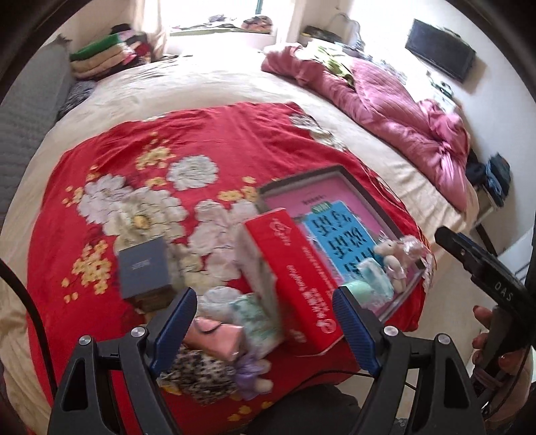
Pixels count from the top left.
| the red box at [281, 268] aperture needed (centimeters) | 9.2 |
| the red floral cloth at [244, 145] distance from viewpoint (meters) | 0.468 |
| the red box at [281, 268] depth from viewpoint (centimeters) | 22.6 |
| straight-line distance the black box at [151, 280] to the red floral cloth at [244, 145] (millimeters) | 379 |
